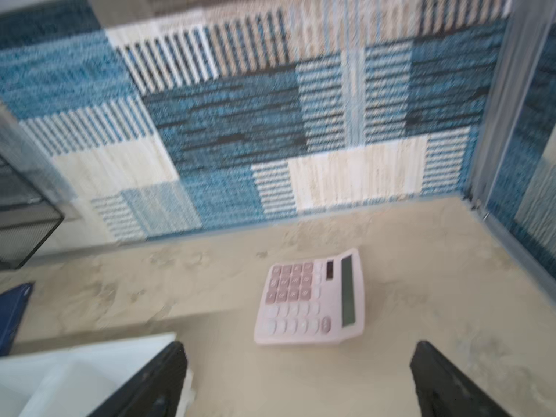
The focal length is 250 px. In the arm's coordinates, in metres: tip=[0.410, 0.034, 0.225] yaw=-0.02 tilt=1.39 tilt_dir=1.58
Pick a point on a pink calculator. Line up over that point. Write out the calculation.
Pink calculator: at (309, 301)
Where the gripper would land: below the image
Gap right in the image ≈ -0.016 m
Gap up in the image ≈ 0.151 m
Image right, in the arm's axes = (cos(yaw), sin(yaw)) = (cos(-0.02), sin(-0.02)) = (1.000, -0.020)
Image up, in the arm's axes = (-sin(yaw), cos(yaw)) = (0.020, 1.000)
Move = gap right * image right + gap up * image up = -0.016 * (1.000, -0.020) + 0.151 * (0.020, 1.000) = (-0.013, 0.151) m
Goal = tip + move = (0.410, 0.034) + (-0.013, 0.151) = (0.397, 0.185) m
Distance to move = sqrt((-0.013)^2 + 0.151^2) = 0.152 m
Already lined up (within 0.02 m)? 0.152 >= 0.02, so no
